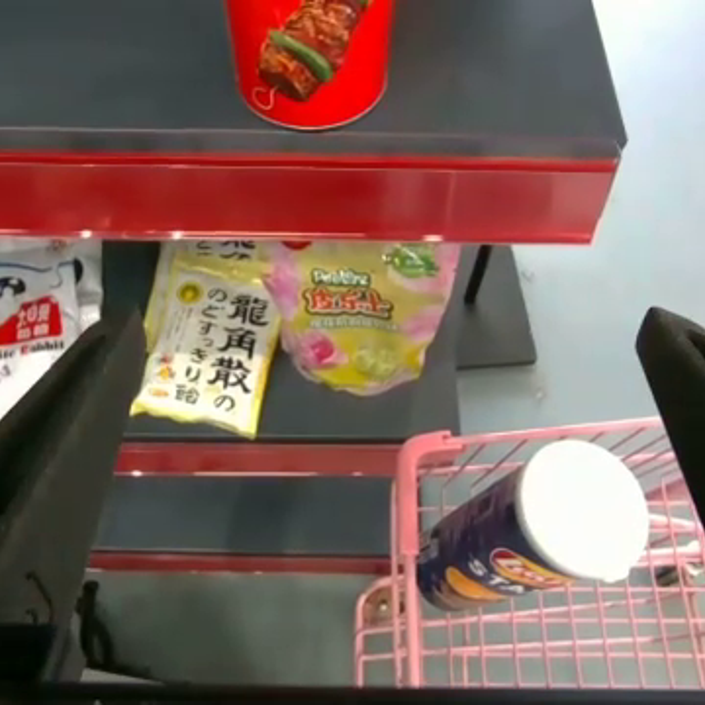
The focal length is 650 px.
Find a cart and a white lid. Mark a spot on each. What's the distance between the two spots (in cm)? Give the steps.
Cart: pixel (643, 633), depth ≈ 100.4 cm
White lid: pixel (582, 508), depth ≈ 31.3 cm
Gap in the image plane ≈ 50.0 cm
Depth gap = 100.4 - 31.3 = 69.1 cm
Straight-line distance = √(gap in the image plane² + depth gap²) = √(50.0² + 69.1²) = 85.3 cm
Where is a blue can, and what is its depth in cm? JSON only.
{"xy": [551, 529], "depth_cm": 30.8}
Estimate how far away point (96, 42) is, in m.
0.291
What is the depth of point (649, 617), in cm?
100.3
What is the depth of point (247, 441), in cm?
64.5
